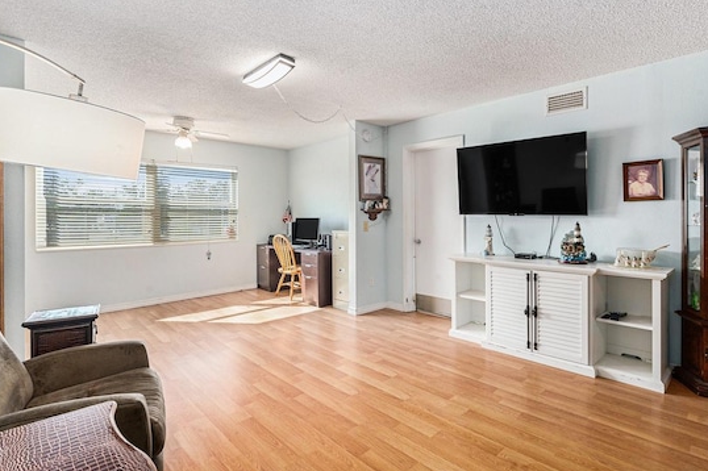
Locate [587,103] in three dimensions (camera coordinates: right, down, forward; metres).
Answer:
(2.15, -1.22, 3.20)

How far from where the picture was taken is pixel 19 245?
105 inches

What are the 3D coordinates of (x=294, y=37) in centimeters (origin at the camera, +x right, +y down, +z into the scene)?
(-40, -135, 248)

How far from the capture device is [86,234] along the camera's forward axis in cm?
517

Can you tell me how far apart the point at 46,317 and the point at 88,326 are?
0.24 m

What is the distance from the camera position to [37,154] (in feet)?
3.89

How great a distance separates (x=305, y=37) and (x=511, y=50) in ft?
4.92

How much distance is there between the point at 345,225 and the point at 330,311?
1431mm

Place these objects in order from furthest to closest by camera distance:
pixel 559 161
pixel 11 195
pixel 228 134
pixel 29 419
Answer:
pixel 228 134, pixel 559 161, pixel 11 195, pixel 29 419

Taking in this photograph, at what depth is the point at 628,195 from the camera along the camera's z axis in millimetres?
2978

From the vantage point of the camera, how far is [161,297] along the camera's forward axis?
574cm

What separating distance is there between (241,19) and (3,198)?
1.93 m

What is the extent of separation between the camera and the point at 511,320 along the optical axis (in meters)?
3.33

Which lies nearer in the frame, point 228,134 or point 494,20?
point 494,20

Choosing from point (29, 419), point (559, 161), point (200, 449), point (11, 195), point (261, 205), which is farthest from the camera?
point (261, 205)

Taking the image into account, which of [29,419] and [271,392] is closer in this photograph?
[29,419]

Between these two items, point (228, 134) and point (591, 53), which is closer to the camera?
point (591, 53)

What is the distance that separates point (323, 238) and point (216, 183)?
79.6 inches

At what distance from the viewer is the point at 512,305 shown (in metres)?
3.32

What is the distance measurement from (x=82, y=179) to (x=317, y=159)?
3.27 metres

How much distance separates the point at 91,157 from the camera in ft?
4.10

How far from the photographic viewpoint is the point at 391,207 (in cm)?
504

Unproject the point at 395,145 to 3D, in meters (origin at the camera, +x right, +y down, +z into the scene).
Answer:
(0.58, -1.24, 4.96)
